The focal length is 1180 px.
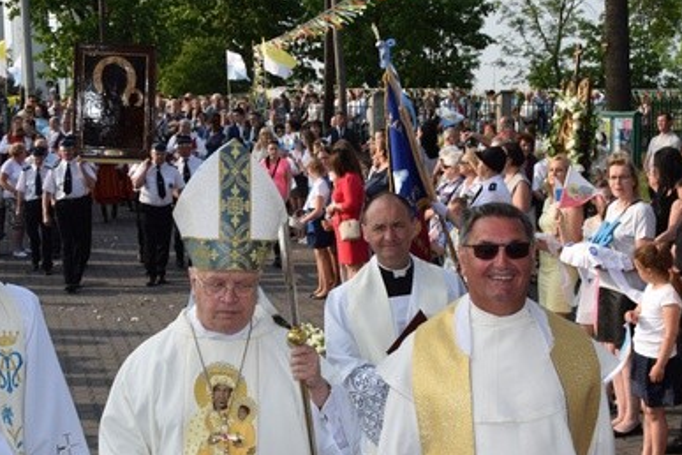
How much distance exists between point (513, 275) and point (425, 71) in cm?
4608

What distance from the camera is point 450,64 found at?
50365 mm

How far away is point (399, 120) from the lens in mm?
6871

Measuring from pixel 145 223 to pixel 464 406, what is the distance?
1230 cm

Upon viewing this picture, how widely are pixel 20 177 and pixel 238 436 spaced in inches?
528

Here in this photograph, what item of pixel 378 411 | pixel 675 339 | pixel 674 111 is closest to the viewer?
pixel 378 411

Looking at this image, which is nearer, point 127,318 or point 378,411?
point 378,411

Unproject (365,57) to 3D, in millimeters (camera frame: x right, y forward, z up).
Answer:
(1060, 50924, 7288)

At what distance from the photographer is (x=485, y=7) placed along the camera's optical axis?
167 feet

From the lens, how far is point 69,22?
140 feet

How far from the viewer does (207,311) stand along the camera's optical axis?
432 centimetres

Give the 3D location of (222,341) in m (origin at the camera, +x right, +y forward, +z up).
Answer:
(-0.44, 4.39, -0.42)

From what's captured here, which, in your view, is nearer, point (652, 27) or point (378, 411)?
point (378, 411)

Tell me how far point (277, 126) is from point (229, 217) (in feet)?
87.0

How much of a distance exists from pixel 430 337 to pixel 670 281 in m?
3.99

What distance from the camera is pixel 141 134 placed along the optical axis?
624 inches

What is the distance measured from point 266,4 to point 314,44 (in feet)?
9.56

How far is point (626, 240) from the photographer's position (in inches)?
327

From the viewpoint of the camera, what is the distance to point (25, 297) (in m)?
5.16

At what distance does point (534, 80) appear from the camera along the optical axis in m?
50.2

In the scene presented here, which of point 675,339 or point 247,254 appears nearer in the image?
point 247,254

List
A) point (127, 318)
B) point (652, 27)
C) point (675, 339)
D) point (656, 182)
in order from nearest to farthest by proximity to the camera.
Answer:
point (675, 339)
point (656, 182)
point (127, 318)
point (652, 27)

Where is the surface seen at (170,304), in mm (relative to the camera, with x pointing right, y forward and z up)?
(-2089, 14462, -938)
